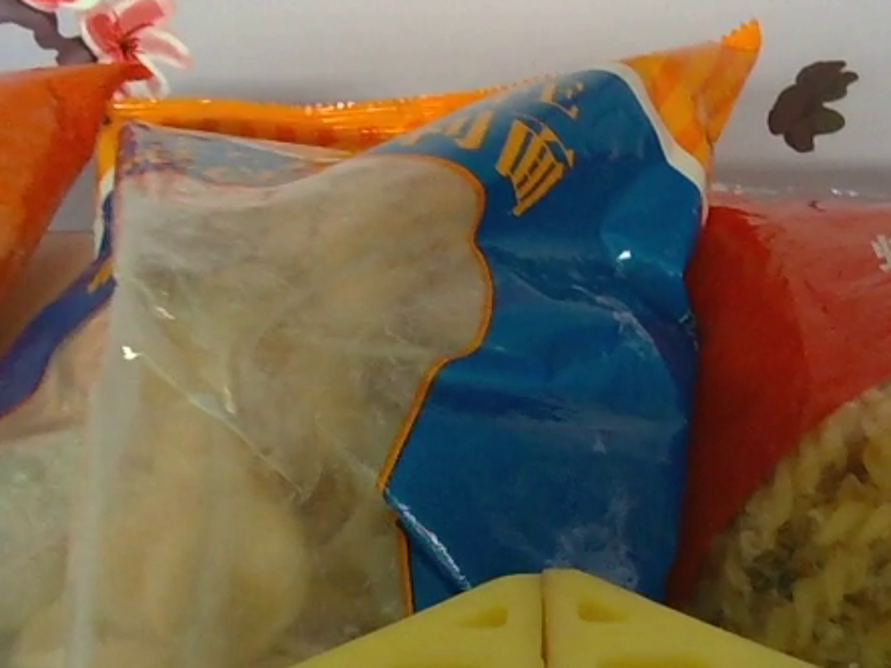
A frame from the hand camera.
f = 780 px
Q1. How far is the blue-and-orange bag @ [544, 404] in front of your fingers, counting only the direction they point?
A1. It's 1.5 inches.

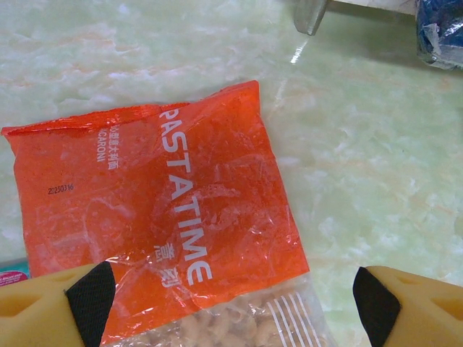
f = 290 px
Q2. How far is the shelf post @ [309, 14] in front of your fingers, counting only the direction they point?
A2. It's 8.6 inches.

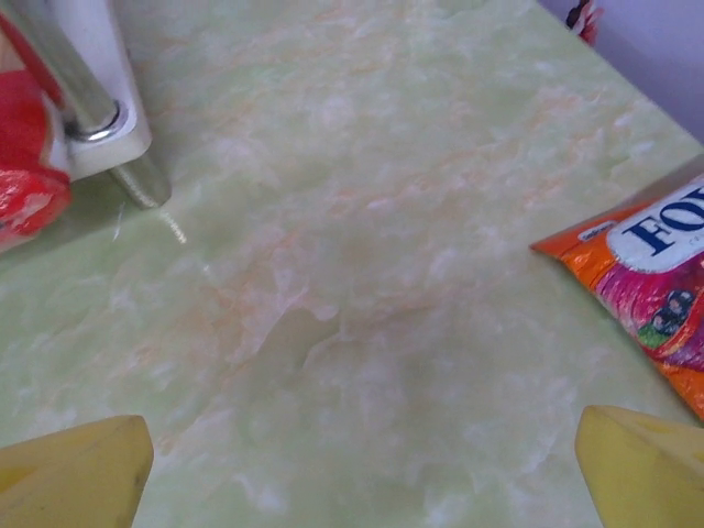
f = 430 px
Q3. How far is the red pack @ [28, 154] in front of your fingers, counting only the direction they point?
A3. It's 4.5 inches.

